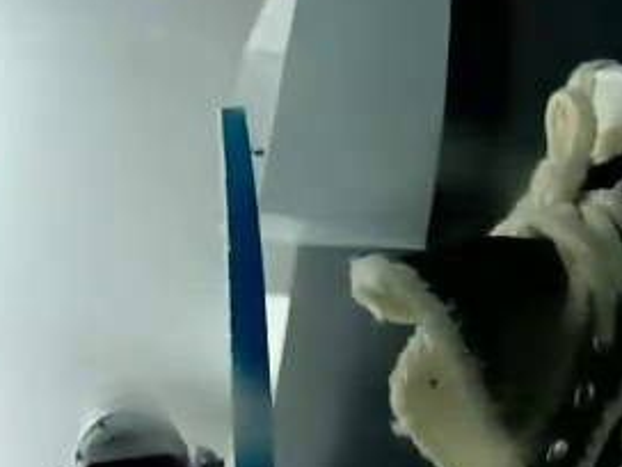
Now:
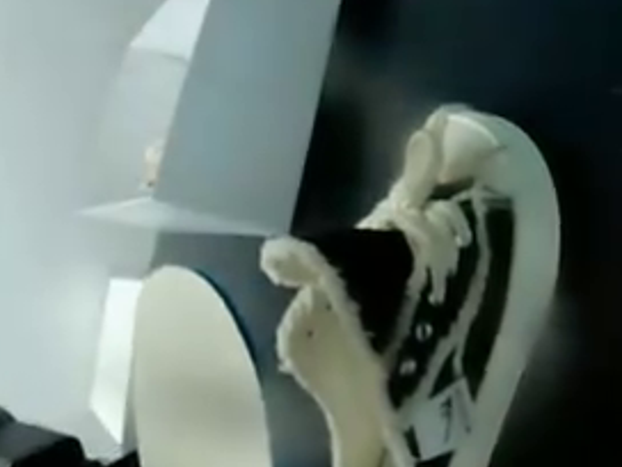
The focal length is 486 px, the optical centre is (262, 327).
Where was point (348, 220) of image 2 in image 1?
[485, 225]
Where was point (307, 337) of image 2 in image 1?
[429, 388]
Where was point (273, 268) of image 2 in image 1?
[371, 301]
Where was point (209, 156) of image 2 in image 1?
[322, 159]
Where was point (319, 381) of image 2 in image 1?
[443, 445]
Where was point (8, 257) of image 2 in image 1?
[154, 276]
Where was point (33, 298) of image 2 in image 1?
[182, 316]
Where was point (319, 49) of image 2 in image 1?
[436, 26]
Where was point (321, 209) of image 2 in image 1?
[459, 214]
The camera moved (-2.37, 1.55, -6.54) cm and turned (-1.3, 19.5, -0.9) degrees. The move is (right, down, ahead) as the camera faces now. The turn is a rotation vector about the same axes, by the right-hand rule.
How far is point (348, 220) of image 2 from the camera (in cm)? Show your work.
Same point in image 1: (485, 225)
Lens distortion: too large to triangulate
Depth ≈ 38.6 cm
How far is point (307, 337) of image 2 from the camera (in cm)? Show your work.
Same point in image 1: (429, 388)
Lens distortion: too large to triangulate
Depth ≈ 26.0 cm
